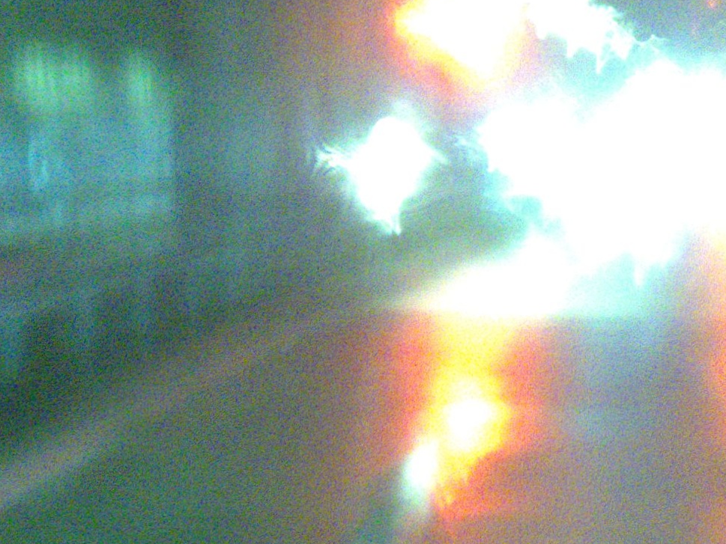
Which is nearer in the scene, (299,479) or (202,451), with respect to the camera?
(299,479)

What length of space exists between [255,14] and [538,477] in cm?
1577

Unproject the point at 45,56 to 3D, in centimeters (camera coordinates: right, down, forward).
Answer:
(-903, -610, 7322)

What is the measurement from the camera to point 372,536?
34.5ft

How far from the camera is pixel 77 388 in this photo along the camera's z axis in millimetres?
14991

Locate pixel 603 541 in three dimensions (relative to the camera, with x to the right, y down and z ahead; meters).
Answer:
(0.98, 1.09, 10.45)

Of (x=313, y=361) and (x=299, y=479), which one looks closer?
(x=299, y=479)

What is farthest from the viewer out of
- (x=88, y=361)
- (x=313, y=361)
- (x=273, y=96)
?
(x=273, y=96)

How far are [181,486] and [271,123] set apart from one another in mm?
15912

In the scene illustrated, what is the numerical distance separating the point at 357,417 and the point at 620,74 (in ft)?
198

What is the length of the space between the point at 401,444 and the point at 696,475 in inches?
72.5

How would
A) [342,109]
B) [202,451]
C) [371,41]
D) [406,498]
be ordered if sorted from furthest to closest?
[371,41], [342,109], [202,451], [406,498]

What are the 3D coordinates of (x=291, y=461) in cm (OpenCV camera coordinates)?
(-36, 95, 1305)

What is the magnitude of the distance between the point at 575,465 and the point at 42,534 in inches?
134

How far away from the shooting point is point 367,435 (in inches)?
562

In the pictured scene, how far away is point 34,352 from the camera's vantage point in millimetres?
15085

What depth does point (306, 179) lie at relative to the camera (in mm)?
28603

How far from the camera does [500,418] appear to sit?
1563 cm

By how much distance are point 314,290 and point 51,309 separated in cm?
1178

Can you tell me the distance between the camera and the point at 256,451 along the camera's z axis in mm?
13341

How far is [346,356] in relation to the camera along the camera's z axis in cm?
1934

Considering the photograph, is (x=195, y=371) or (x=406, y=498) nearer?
(x=406, y=498)

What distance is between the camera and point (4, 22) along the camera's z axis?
72.8m
